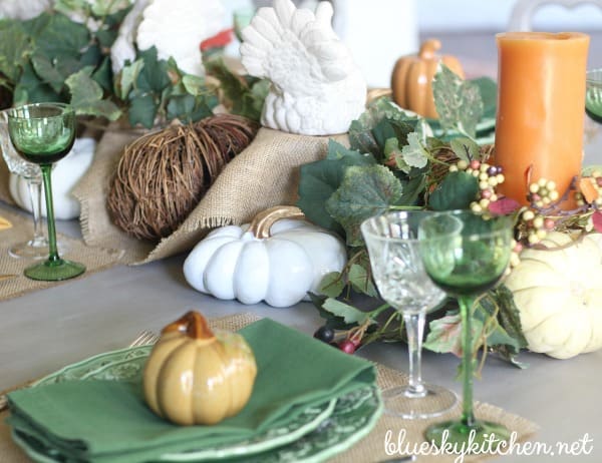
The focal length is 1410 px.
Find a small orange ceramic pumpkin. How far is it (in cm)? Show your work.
Location: (199, 373)
Edges: (143, 383), (255, 363)
Size in the image = sqrt((255 - 143)^2 + (383 - 363)^2) = 114 px
Physical size ≈ 8.1 cm
Depth = focal length * physical size / size in the image = 1410 * 8.1 / 114 = 100.2 cm
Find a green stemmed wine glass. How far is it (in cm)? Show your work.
Location: (465, 279)
Edges: (465, 210), (467, 443)
Size in the image = sqrt((467 - 465)^2 + (443 - 210)^2) = 233 px
Physical size ≈ 16.8 cm
Depth = focal length * physical size / size in the image = 1410 * 16.8 / 233 = 101.7 cm
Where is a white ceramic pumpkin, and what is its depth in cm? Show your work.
Location: (266, 259)
Edges: (184, 271), (344, 249)
Size in the image = sqrt((344 - 184)^2 + (271 - 249)^2) = 162 px
Physical size ≈ 15.3 cm
Depth = focal length * physical size / size in the image = 1410 * 15.3 / 162 = 133.2 cm
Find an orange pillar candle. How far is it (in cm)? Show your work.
Location: (539, 108)
Edges: (525, 202), (545, 34)
Size in the image = sqrt((545 - 525)^2 + (202 - 34)^2) = 169 px
Physical size ≈ 14.6 cm
Depth = focal length * physical size / size in the image = 1410 * 14.6 / 169 = 121.8 cm
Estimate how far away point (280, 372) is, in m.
1.08
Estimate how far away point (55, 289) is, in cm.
140.6
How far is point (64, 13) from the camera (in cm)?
170.2
